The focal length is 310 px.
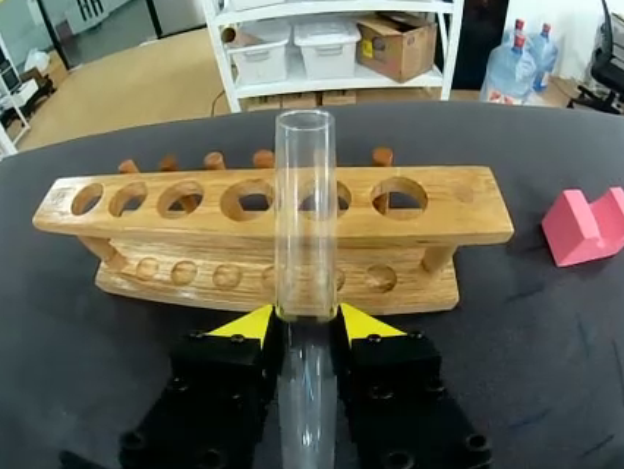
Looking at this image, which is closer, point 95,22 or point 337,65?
point 337,65

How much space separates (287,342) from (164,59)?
2908 mm

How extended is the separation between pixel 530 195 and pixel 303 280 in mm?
219

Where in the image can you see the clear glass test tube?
(303, 235)

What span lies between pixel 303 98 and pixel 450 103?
1.37 meters

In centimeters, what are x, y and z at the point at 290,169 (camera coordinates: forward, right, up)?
(10.1, -0.7, 2.2)

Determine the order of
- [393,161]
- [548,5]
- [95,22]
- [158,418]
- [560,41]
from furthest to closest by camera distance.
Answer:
[95,22], [560,41], [548,5], [393,161], [158,418]

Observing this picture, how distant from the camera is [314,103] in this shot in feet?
4.86

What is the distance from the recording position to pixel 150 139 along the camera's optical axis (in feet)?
0.94

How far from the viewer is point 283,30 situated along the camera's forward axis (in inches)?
51.92

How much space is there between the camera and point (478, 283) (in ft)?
0.58

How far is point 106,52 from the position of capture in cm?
255.8

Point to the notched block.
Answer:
(589, 226)

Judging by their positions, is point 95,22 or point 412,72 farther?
point 95,22

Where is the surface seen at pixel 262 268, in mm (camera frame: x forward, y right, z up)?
(180, -29, -20)

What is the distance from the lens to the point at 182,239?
0.393ft

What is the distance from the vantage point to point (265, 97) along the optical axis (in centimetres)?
154.5

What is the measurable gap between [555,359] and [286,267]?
0.595 ft

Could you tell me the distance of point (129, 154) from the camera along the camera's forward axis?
0.905 ft
